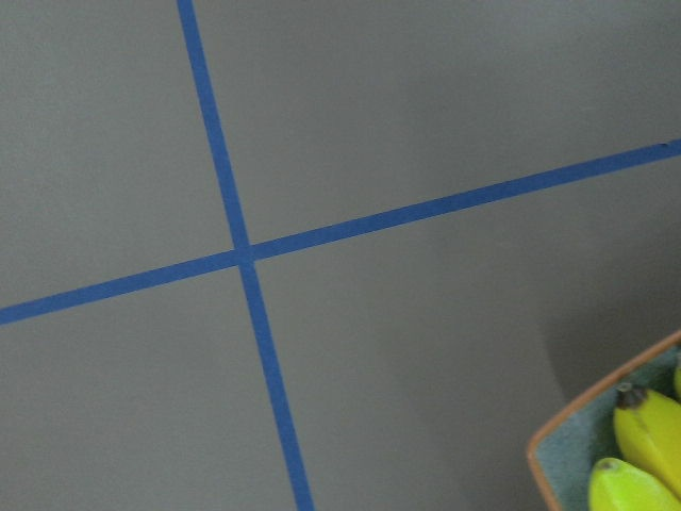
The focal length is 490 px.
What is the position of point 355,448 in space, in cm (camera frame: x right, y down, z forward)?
(0.9, 11.3, 29.2)

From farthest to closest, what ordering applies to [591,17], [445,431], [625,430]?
[591,17] > [445,431] > [625,430]

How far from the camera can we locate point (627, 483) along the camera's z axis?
20.8 cm

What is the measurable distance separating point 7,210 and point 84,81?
0.096 m

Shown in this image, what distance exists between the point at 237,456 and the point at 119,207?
17.0 centimetres

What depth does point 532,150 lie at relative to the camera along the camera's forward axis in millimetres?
305

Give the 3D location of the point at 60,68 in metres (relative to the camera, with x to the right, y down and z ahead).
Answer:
(-0.183, -0.123, 0.321)

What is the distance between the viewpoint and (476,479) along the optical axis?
0.288 m

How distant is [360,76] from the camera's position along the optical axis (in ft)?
1.027

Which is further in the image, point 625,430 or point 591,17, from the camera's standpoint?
point 591,17

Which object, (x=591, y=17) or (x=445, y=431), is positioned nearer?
(x=445, y=431)

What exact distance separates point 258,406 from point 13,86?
0.855 ft

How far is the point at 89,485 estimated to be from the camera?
11.63 inches

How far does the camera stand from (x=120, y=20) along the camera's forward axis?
12.69 inches

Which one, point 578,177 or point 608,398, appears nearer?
point 608,398

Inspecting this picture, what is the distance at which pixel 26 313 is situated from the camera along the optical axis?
1.003 feet

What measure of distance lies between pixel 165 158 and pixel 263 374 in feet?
0.488

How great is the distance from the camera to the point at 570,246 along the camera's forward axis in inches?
11.75

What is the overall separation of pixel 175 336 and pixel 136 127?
0.444 ft

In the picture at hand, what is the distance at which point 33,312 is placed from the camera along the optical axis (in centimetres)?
30.6

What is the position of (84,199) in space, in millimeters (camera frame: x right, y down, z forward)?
(-162, -37, 312)

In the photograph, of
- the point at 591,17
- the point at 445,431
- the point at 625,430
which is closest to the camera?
the point at 625,430

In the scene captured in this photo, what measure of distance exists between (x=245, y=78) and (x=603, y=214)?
23.8 cm
